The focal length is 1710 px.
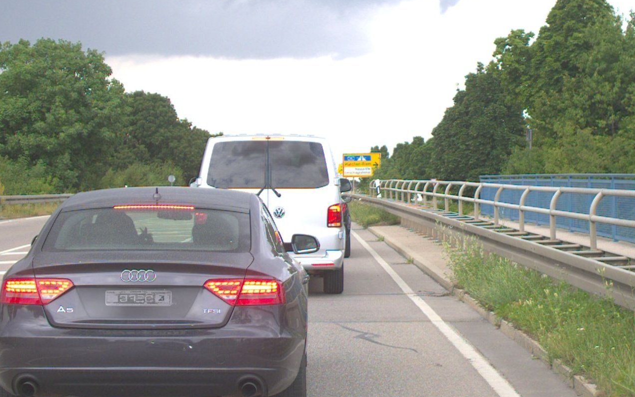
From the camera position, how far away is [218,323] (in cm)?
914

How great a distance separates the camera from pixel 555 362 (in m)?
13.4

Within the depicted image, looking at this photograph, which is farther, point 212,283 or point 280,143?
point 280,143

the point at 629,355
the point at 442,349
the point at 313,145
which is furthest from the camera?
the point at 313,145

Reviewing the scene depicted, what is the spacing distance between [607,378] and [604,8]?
44204 mm

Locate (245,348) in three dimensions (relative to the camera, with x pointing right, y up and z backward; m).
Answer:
(-0.38, -0.79, -9.03)

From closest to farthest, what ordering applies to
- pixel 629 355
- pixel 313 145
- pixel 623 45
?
pixel 629 355 → pixel 313 145 → pixel 623 45

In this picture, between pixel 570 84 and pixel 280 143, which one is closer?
pixel 280 143

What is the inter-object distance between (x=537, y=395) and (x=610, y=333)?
2.92 ft

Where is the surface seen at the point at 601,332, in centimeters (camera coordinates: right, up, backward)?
(208, -98, -1254)

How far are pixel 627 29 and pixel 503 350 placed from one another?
3874cm

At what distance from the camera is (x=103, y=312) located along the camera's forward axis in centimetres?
921

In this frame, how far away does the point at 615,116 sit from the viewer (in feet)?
175

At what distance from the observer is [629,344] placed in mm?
11696

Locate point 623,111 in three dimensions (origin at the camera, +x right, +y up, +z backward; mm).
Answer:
(9539, 2698, -53309)

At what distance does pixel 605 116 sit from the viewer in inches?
2071

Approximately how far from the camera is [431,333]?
630 inches

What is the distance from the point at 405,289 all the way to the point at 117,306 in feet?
42.8

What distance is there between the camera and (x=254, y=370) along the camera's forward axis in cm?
912

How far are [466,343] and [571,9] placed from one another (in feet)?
136

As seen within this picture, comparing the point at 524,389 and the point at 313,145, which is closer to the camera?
the point at 524,389

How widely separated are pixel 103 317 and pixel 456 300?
37.0 feet

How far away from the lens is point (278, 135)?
2052 centimetres
